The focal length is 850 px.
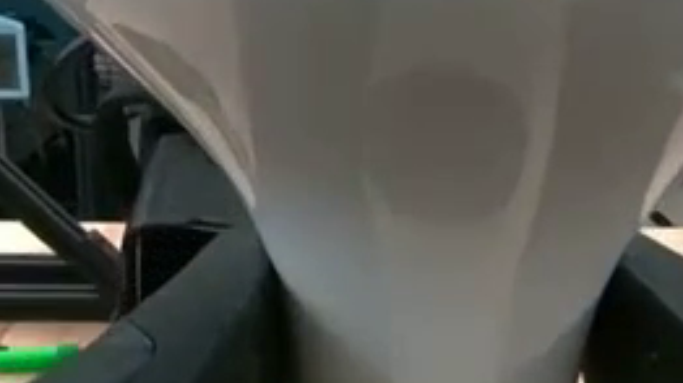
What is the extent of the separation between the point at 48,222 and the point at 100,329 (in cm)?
8.4

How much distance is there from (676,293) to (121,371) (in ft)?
0.169

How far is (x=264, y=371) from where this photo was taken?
0.084 m

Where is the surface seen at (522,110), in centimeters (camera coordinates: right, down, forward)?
(1.3, -0.6, 6.0)

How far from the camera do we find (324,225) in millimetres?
73

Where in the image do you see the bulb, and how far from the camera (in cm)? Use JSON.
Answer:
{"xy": [494, 19], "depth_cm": 5.5}

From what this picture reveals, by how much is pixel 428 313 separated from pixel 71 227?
56.9 cm

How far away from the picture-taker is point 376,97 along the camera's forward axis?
61mm

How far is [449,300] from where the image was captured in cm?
7.6

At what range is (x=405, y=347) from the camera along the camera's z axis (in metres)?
0.081

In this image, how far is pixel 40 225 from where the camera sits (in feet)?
1.978

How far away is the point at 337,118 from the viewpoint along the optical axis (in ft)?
0.207

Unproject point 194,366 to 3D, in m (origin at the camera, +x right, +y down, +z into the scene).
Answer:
(-0.011, 0.013, 0.067)

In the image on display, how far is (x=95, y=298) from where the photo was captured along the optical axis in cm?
61.9
